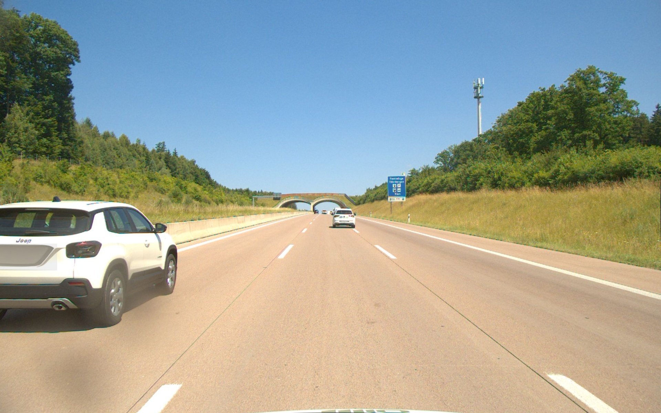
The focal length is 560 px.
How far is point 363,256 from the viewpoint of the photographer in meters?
17.5

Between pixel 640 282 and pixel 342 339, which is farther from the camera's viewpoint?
pixel 640 282

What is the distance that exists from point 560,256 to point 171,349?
49.1 ft

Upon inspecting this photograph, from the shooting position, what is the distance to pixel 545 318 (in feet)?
25.5

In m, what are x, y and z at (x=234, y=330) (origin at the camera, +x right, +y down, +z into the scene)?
(-1.26, 1.52, 6.93)

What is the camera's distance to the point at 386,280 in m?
11.7

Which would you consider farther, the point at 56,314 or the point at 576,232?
the point at 576,232

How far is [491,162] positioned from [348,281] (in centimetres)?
6648

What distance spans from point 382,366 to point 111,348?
9.60 ft

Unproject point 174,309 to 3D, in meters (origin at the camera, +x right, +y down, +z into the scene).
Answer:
(-2.40, 1.51, 8.28)

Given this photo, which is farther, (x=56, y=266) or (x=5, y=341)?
(x=56, y=266)

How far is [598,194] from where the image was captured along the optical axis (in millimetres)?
31510

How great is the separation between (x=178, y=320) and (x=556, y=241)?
2294 cm

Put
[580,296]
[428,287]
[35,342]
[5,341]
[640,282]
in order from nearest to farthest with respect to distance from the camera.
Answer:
[5,341]
[35,342]
[580,296]
[428,287]
[640,282]

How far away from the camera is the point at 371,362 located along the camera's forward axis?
18.3 ft

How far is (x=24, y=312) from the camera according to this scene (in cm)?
497

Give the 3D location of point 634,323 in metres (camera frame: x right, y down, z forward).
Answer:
(4.07, 1.55, 7.57)

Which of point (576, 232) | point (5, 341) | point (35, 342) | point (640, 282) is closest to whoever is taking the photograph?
point (5, 341)

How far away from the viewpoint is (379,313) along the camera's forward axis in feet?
26.4

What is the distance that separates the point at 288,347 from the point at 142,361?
1.52 meters

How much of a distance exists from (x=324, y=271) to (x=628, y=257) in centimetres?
1041

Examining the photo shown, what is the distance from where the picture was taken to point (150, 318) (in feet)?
24.8

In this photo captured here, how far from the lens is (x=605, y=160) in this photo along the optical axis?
133ft
